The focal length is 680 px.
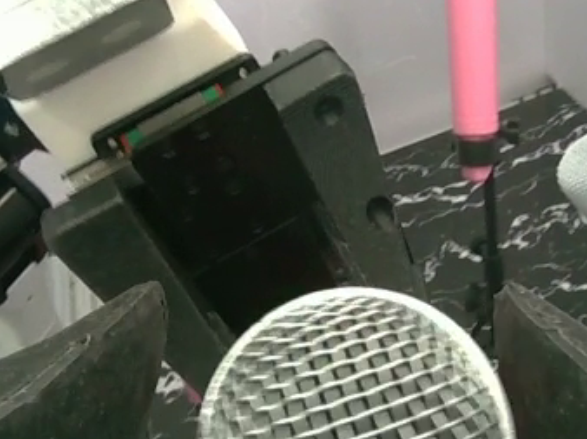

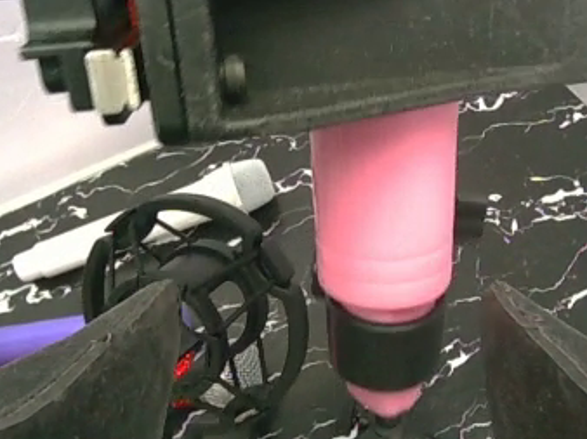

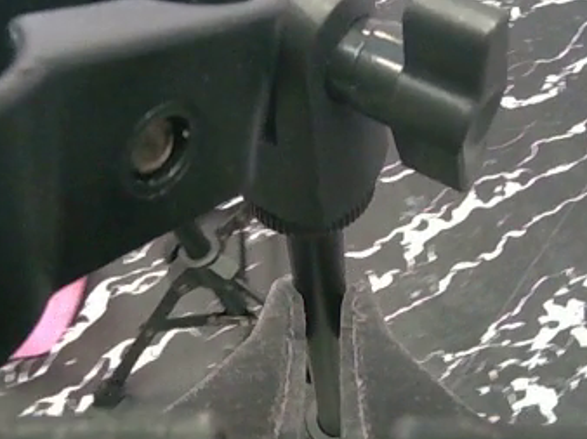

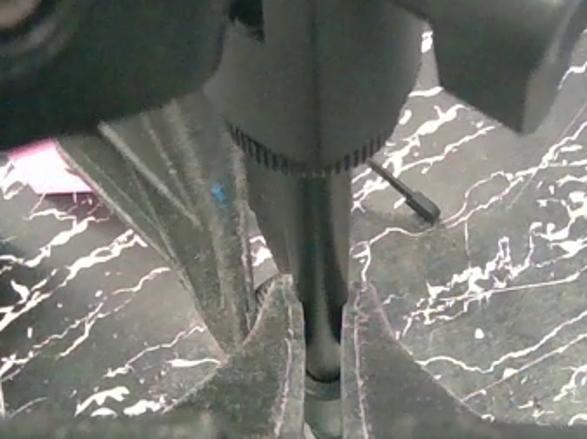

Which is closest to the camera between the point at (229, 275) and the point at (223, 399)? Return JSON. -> {"answer": "point at (223, 399)"}
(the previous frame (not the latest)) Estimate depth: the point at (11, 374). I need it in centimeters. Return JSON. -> {"answer_cm": 46.5}
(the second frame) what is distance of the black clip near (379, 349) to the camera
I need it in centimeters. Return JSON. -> {"answer_cm": 15.7}
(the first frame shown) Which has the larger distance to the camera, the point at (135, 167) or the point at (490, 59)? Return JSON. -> {"answer": "point at (490, 59)"}
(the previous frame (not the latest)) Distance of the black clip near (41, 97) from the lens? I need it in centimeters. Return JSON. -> {"answer_cm": 6.8}
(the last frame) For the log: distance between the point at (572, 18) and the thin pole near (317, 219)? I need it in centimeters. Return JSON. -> {"answer_cm": 5.3}
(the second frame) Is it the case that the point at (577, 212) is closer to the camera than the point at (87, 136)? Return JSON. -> {"answer": true}
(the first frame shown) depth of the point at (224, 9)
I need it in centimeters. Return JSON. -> {"answer_cm": 86.7}
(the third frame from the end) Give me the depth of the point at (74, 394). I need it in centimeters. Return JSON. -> {"answer_cm": 9.1}
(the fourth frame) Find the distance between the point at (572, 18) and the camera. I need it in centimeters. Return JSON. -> {"answer_cm": 6.0}
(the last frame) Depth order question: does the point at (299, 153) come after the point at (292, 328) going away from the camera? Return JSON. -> {"answer": false}
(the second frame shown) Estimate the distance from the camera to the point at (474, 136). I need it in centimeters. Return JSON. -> {"answer_cm": 63.1}
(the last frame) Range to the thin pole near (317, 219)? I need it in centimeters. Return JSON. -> {"answer_cm": 10.5}
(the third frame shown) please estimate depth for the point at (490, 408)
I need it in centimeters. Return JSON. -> {"answer_cm": 37.0}
